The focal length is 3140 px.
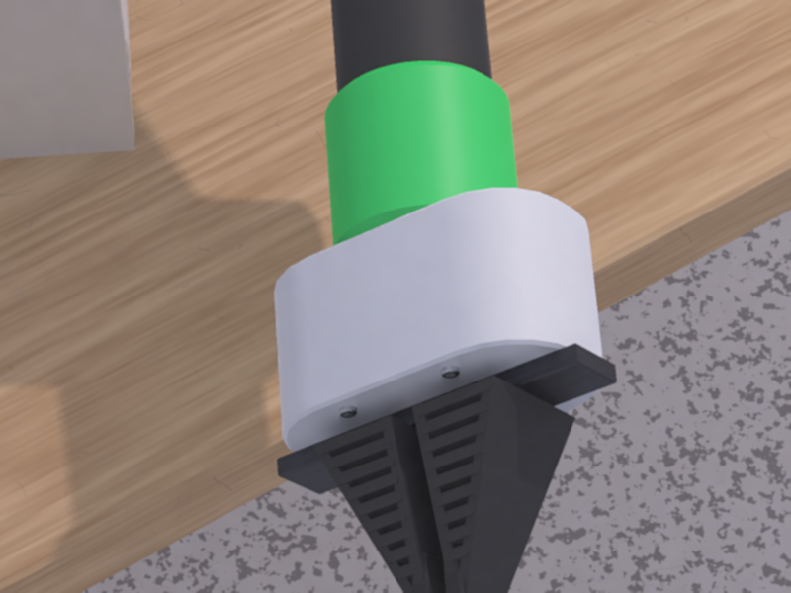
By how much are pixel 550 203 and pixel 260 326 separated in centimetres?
18.7

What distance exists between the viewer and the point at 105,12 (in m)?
0.97

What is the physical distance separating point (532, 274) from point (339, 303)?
0.185ft

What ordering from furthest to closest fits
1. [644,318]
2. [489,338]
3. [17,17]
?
[644,318], [17,17], [489,338]

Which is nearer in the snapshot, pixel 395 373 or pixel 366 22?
pixel 395 373

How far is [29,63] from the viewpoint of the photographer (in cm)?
99.1

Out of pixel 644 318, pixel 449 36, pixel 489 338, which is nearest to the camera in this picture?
pixel 489 338

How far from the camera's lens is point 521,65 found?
1053 millimetres

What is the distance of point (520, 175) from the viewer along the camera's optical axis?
1.03m

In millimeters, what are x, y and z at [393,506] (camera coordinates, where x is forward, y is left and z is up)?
(823, 1, -55)

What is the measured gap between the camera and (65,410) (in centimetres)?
97.6

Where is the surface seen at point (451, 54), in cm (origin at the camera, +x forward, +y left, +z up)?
(86.8, -1.5, 6.7)

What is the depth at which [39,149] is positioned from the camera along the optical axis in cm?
102.9

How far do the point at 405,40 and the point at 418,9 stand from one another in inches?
0.42

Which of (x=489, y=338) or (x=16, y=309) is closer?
(x=489, y=338)

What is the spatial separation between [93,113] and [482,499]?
10.41 inches

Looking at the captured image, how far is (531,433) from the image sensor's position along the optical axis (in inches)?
32.33

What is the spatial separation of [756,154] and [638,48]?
0.190ft

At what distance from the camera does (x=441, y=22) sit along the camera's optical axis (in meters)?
0.87

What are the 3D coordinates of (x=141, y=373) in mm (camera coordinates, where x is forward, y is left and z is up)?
(984, 79, -24)

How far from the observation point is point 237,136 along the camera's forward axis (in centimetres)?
103.6

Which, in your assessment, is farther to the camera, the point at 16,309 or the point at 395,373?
the point at 16,309

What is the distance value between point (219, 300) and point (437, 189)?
175 millimetres
